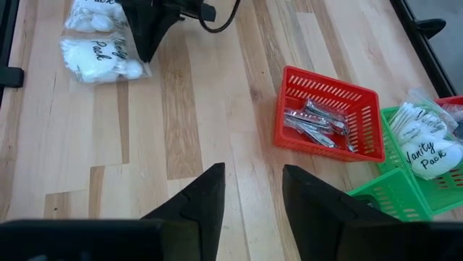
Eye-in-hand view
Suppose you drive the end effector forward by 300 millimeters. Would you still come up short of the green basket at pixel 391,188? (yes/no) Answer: no
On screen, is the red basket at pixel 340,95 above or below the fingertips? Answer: above
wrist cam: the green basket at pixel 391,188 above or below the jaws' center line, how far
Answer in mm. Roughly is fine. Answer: down 131 millimeters
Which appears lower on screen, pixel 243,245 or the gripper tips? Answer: pixel 243,245
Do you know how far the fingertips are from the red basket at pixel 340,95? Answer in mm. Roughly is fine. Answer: 306 millimeters
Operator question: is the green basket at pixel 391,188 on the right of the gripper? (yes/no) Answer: yes
